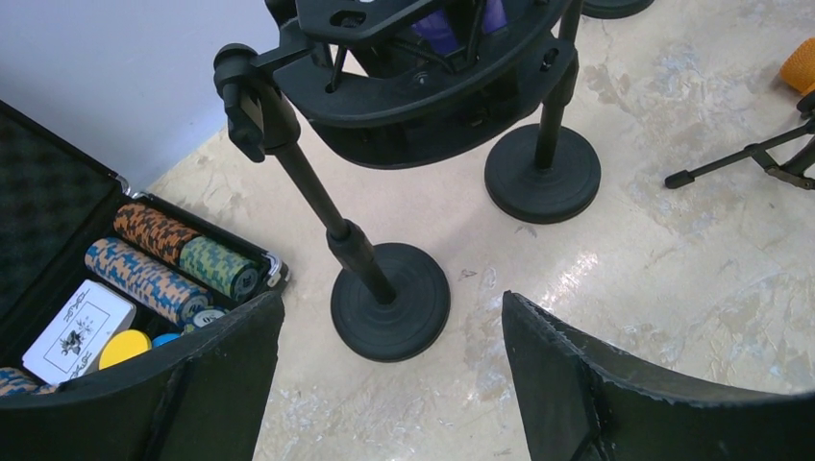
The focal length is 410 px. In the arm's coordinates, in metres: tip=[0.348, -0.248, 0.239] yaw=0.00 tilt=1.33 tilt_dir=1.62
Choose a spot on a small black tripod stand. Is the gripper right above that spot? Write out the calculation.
Small black tripod stand: at (788, 172)
Going straight down, the gripper lands at: (453, 387)
Offset right in the picture ~ 0.296 m
Offset up in the picture ~ 0.160 m
Picture right, in the arm's axes = (cos(yaw), sin(yaw)) = (cos(0.00), sin(0.00)) = (1.000, 0.000)
Picture up, in the arm's axes = (-sin(yaw), cos(yaw)) = (0.000, 1.000)
Move = offset right * picture right + offset up * picture up = 0.296 * (1.000, 0.000) + 0.160 * (0.000, 1.000) = (0.296, 0.160) m
Goal = tip + move = (0.348, -0.248) + (0.296, 0.160) = (0.644, -0.088) m
Length of the move = sqrt(0.296**2 + 0.160**2) = 0.336 m
Lined up (within 0.02 m)? 0.336 >= 0.02, so no
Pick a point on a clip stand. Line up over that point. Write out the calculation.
Clip stand: at (541, 170)
Going straight down, the gripper lands at: (453, 387)
Offset right in the picture ~ 0.096 m
Offset up in the picture ~ 0.190 m
Picture right, in the arm's axes = (cos(yaw), sin(yaw)) = (cos(0.00), sin(0.00)) = (1.000, 0.000)
Picture up, in the arm's axes = (-sin(yaw), cos(yaw)) = (0.000, 1.000)
Move = offset right * picture right + offset up * picture up = 0.096 * (1.000, 0.000) + 0.190 * (0.000, 1.000) = (0.096, 0.190) m
Goal = tip + move = (0.348, -0.248) + (0.096, 0.190) = (0.444, -0.058) m
Length of the move = sqrt(0.096**2 + 0.190**2) = 0.213 m
Lined up already (within 0.02 m)? 0.213 >= 0.02, so no
